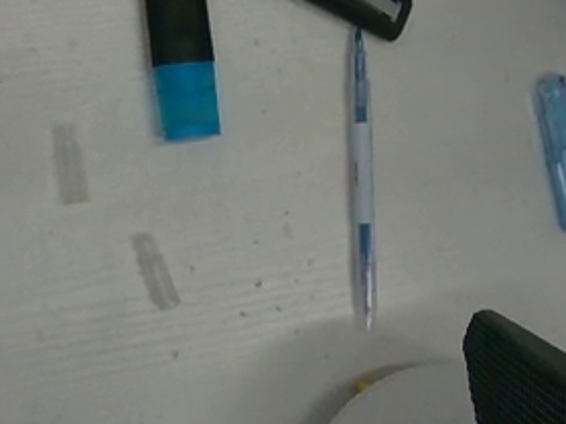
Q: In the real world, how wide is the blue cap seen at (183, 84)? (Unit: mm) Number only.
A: 25
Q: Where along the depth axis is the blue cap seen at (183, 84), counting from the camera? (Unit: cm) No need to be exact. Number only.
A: 34
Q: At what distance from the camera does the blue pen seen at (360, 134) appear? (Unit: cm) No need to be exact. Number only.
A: 38
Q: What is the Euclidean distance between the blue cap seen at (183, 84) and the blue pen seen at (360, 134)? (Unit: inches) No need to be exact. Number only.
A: 4
